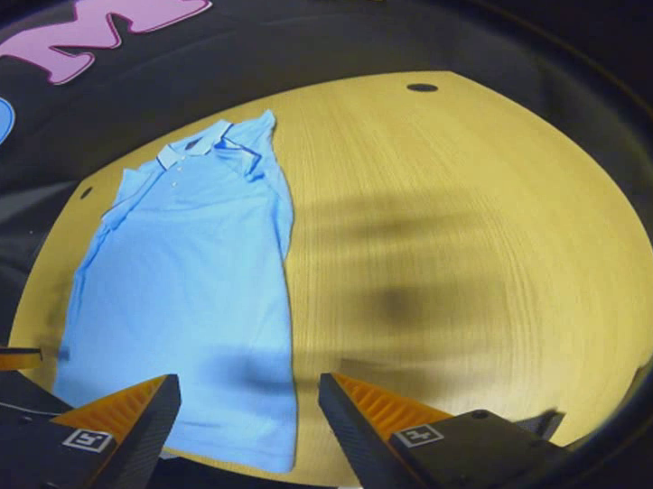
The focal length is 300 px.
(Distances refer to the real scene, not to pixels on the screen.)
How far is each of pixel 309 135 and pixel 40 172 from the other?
2.671ft

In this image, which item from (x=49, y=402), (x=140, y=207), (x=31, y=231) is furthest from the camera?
(x=31, y=231)

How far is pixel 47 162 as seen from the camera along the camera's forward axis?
0.504 m

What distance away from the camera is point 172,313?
294 millimetres

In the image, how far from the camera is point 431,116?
0.361 meters

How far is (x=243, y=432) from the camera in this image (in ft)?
0.653

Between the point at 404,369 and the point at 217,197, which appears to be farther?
the point at 217,197

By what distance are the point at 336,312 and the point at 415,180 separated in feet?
0.597

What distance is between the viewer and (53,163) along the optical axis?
52.1 centimetres

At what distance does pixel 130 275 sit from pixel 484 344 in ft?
1.468

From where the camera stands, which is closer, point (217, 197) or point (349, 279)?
point (349, 279)

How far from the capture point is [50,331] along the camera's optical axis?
35.1cm

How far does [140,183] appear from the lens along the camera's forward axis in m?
0.471

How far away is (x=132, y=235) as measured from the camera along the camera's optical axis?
1.308 ft

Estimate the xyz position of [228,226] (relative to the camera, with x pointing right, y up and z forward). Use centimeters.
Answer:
(-11.8, 2.5, 33.4)

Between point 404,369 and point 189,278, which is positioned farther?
point 189,278

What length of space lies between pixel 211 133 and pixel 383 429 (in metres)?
0.534

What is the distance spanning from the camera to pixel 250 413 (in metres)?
0.209

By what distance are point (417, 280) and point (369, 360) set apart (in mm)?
87

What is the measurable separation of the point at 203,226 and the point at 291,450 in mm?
310

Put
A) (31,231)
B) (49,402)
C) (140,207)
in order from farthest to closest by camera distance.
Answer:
(31,231), (140,207), (49,402)

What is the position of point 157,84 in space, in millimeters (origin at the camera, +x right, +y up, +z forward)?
(-331, 418, 467)

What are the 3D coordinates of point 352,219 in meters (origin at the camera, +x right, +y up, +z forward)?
(0.028, 0.029, 0.300)
